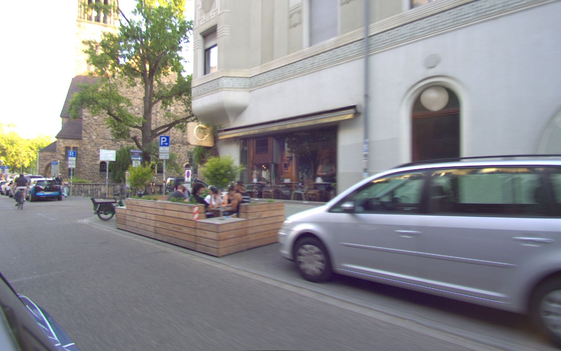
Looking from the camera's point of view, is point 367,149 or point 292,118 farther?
point 292,118

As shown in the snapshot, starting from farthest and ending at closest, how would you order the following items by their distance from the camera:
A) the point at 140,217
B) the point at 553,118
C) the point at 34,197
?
the point at 34,197, the point at 140,217, the point at 553,118

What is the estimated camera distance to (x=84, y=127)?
121ft

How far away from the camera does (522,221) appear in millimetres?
2577

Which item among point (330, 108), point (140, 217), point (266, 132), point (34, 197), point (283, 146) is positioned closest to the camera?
point (140, 217)

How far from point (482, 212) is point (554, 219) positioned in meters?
0.50

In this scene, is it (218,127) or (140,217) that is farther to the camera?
(218,127)

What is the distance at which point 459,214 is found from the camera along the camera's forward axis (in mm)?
2919

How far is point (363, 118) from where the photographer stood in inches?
309

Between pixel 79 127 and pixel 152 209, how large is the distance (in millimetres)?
44438

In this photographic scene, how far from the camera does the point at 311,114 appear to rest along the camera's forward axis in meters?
8.97

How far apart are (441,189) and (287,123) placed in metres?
6.50

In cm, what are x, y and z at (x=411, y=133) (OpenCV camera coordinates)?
(335, -99, 723)

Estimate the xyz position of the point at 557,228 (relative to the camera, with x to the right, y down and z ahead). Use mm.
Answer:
(2345, 433, 2426)

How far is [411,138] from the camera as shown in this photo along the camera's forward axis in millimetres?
7248

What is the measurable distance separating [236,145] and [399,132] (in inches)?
242

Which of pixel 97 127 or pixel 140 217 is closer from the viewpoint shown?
pixel 140 217

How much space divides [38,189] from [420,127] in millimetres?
23133

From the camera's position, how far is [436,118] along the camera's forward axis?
22.9 ft

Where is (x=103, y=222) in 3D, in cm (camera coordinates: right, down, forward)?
(-597, 161, 1010)

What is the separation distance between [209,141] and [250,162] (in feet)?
6.17

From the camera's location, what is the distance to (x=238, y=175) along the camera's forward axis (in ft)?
18.8

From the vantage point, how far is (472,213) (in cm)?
283
